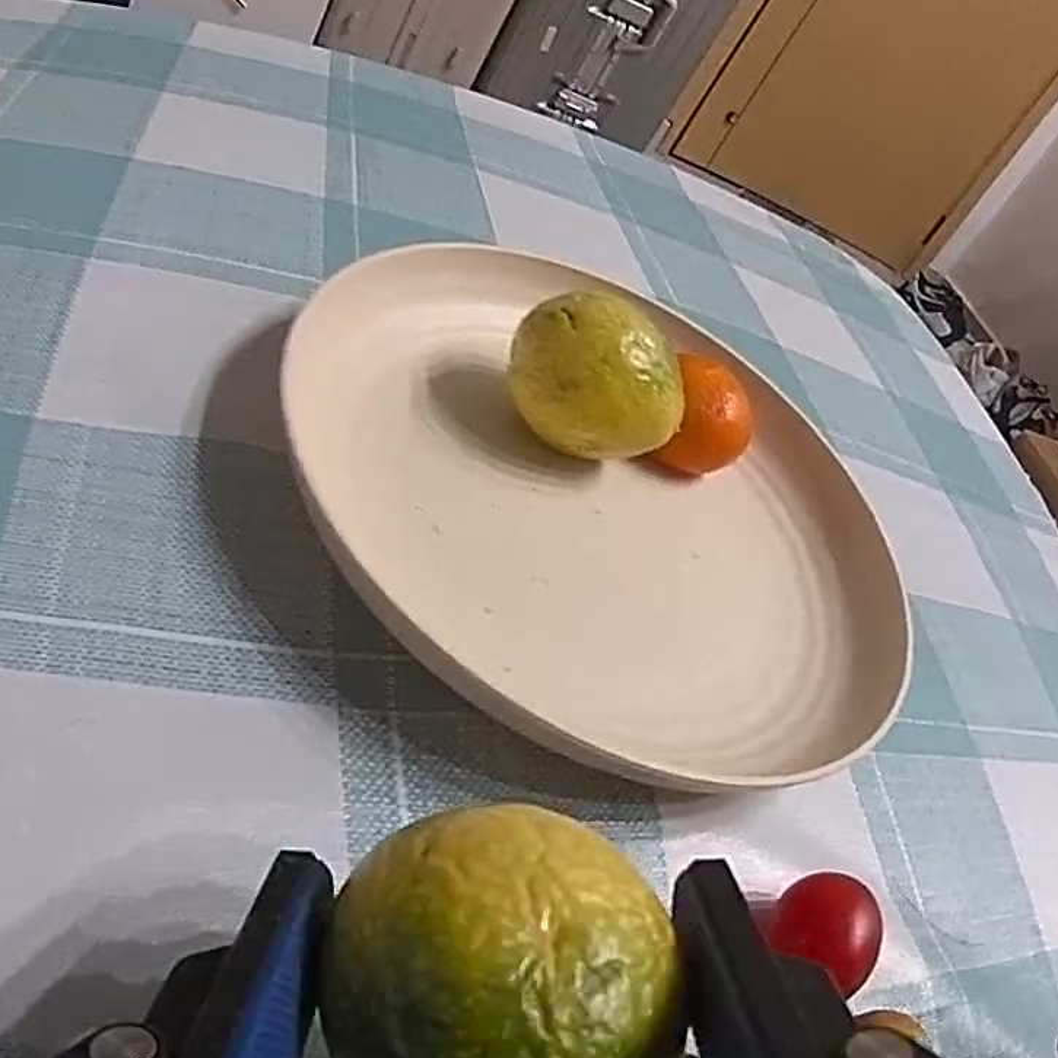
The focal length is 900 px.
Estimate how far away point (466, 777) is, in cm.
19.2
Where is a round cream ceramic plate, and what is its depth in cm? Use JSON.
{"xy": [674, 631], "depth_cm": 24.4}
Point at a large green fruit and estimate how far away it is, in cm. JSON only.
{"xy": [505, 1012], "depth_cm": 9.3}
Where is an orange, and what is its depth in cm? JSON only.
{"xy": [715, 426], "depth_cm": 26.8}
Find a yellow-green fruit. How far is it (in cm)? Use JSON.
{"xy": [594, 374], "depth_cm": 23.1}
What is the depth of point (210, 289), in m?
0.251
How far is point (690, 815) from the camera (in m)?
0.212
